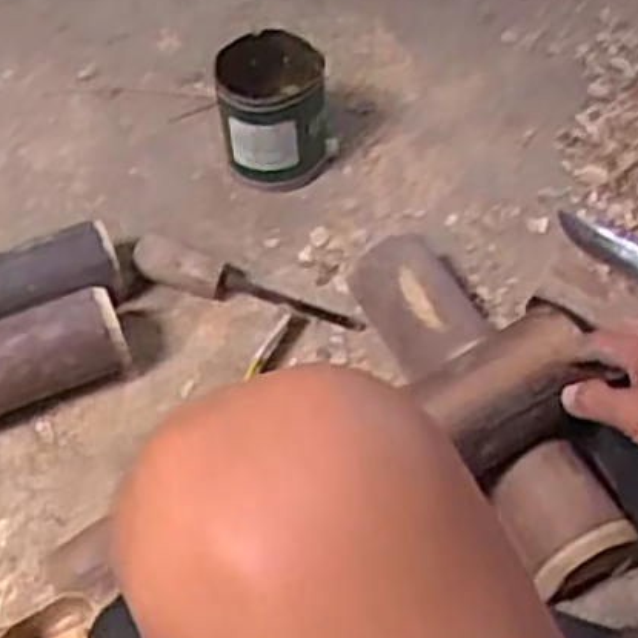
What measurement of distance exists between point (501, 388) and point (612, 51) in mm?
525

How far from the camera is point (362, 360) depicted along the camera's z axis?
35.77 inches

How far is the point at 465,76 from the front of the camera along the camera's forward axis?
3.647 ft

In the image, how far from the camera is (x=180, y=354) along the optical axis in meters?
0.897

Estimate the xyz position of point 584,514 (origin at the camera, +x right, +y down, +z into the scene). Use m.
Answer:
(0.185, 0.136, 0.770)

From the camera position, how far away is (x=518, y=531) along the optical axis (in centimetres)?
76.2

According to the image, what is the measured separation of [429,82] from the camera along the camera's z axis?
3.629ft

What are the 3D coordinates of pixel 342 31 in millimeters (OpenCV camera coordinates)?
(26, -312, 1133)

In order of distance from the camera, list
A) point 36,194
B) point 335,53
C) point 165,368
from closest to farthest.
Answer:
point 165,368 → point 36,194 → point 335,53

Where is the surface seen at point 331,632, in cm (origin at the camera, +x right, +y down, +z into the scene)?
(0.3, 8.4, 29.1)

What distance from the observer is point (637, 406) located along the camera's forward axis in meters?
0.657

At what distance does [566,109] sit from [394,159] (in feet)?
0.629

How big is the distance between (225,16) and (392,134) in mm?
262

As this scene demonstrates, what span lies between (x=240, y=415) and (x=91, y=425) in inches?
22.29

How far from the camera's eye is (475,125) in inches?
42.13

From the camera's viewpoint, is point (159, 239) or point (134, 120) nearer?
point (159, 239)

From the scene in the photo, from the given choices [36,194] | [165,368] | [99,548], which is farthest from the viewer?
[36,194]

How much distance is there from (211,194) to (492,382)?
368 mm

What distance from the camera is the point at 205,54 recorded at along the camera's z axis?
3.698ft

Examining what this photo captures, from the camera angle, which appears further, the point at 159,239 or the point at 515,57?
the point at 515,57

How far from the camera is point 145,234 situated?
950 mm

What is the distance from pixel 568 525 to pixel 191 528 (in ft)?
1.690

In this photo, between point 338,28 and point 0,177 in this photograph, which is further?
point 338,28
